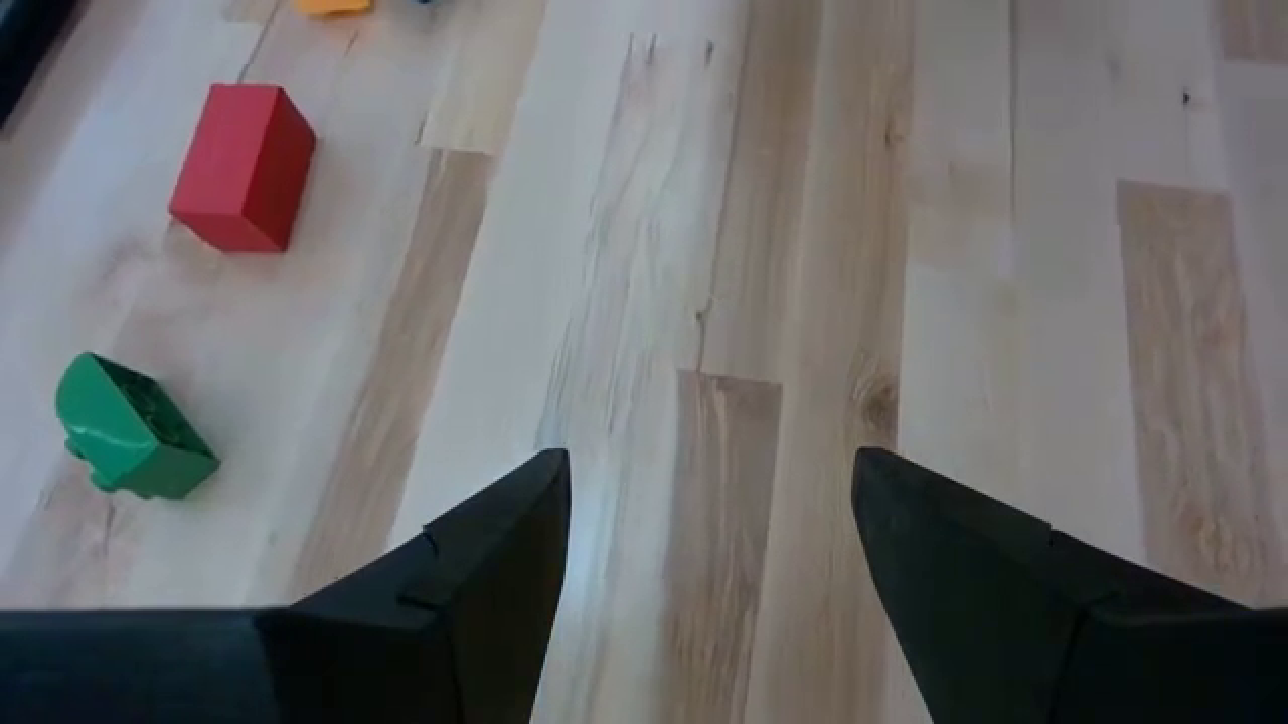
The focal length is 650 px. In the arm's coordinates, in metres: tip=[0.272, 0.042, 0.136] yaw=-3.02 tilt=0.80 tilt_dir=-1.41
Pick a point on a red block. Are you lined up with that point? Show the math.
Red block: at (240, 165)
Spot straight below the gripper: (698, 582)
Gap right in the picture ≈ -0.170 m
Gap up in the picture ≈ 0.148 m
Picture right, in the arm's axes = (cos(yaw), sin(yaw)) = (cos(-3.02), sin(-3.02)) = (-0.993, -0.121)
Picture up, in the arm's axes = (-sin(yaw), cos(yaw)) = (0.121, -0.993)
Move = gap right * picture right + gap up * picture up = -0.170 * (-0.993, -0.121) + 0.148 * (0.121, -0.993) = (0.187, -0.126) m
Goal = tip + move = (0.272, 0.042) + (0.187, -0.126) = (0.459, -0.084) m
Distance to move = sqrt(0.187^2 + (-0.126)^2) = 0.225 m
Lined up (within 0.02 m)? 0.225 >= 0.02, so no
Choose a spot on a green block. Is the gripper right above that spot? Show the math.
Green block: at (131, 427)
Spot straight below the gripper: (698, 582)
Gap right in the picture ≈ -0.185 m
Gap up in the picture ≈ 0.045 m
Picture right, in the arm's axes = (cos(yaw), sin(yaw)) = (cos(-3.02), sin(-3.02)) = (-0.993, -0.121)
Picture up, in the arm's axes = (-sin(yaw), cos(yaw)) = (0.121, -0.993)
Move = gap right * picture right + gap up * picture up = -0.185 * (-0.993, -0.121) + 0.045 * (0.121, -0.993) = (0.189, -0.022) m
Goal = tip + move = (0.272, 0.042) + (0.189, -0.022) = (0.461, 0.020) m
Distance to move = sqrt(0.189^2 + (-0.022)^2) = 0.190 m
Lined up (within 0.02 m)? 0.190 >= 0.02, so no
